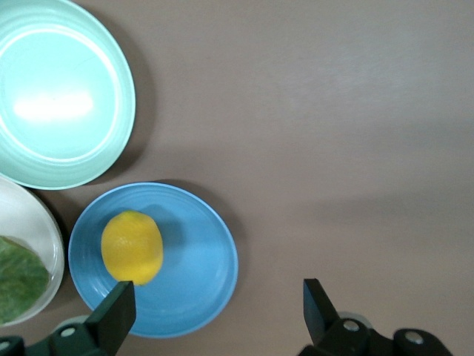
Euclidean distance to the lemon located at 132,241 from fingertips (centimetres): 15.4
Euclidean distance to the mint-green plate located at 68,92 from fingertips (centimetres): 27.1
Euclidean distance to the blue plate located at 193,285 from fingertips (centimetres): 20.5
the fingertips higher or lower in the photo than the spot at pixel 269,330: higher
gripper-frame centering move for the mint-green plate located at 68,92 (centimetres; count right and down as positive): [-17.1, -13.6]
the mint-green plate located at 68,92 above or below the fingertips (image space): above
